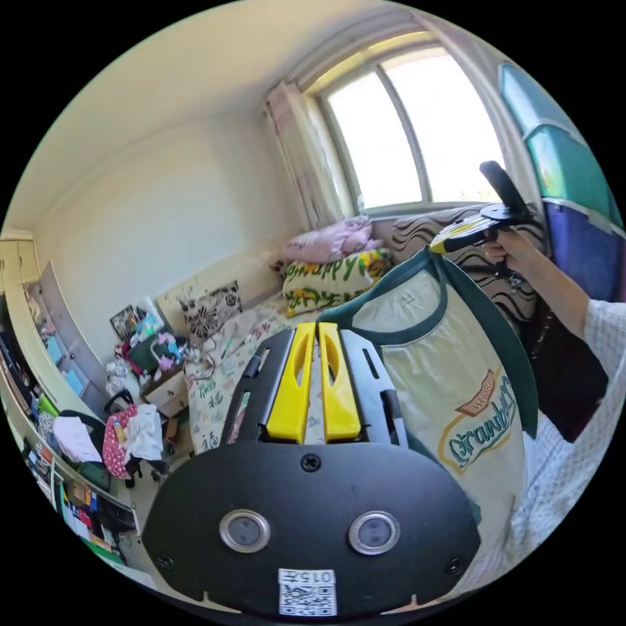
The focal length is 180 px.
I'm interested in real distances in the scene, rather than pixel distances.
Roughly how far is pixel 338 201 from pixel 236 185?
5.097 ft

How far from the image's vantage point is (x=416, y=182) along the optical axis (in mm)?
1445

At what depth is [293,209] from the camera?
2.711m

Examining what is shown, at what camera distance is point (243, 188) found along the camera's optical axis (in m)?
2.235

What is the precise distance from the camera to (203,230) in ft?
7.052

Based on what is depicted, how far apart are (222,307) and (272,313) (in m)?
0.667

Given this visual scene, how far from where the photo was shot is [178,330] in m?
2.158

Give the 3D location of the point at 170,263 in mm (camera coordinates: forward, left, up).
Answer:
(2021, 2011, 772)

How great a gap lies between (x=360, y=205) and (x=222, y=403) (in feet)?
8.418

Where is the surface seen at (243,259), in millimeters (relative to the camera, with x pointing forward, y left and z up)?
(2518, 1053, 887)

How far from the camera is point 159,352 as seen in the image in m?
1.763

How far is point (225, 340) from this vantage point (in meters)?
1.903

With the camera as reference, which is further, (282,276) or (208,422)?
(282,276)

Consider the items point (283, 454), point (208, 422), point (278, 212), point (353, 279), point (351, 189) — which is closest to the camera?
point (283, 454)

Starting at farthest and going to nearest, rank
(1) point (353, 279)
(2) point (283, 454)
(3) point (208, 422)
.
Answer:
(1) point (353, 279) → (3) point (208, 422) → (2) point (283, 454)

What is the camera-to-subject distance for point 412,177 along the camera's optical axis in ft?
4.729

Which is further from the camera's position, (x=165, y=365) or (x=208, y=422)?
(x=165, y=365)

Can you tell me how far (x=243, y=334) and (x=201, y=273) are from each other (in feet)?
3.950

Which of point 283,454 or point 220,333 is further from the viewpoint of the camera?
point 220,333

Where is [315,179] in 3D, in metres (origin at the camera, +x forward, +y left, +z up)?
(1.960, -0.016, 1.790)

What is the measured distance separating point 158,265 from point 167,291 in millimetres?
411

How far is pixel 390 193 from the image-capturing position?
1.768 meters

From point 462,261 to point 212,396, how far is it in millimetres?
2299
